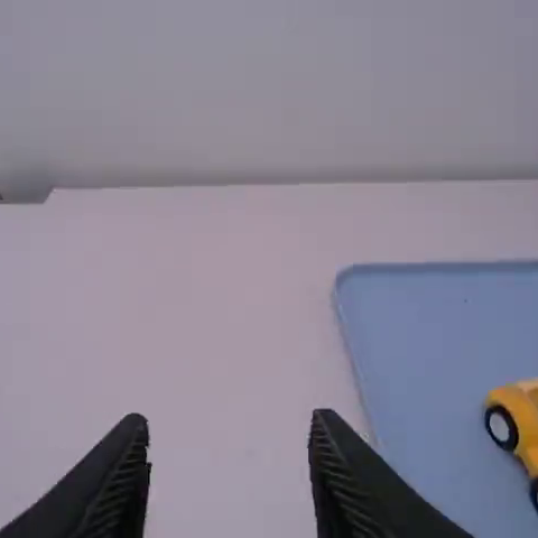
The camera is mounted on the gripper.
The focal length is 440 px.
Prompt: What's the lateral misalignment of the wheel at (500,425) relative to the jaws?
Response: 18.1 cm right

Prompt: Are the gripper fingertips closer than 13 cm to the yellow car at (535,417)? Write 1 for yes and 0 for no.
Response: 0

Prompt: How far across, left or right, is the blue tray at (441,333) from the jaws?
Response: 17.8 cm right

Prompt: Would the gripper still be short of the wheel at (500,425) after advancing 30 cm in the direction it points? Write 1 for yes and 0 for no.
Response: 0

Prompt: Along the viewing direction, how far away is the blue tray?
Response: approx. 37.2 cm

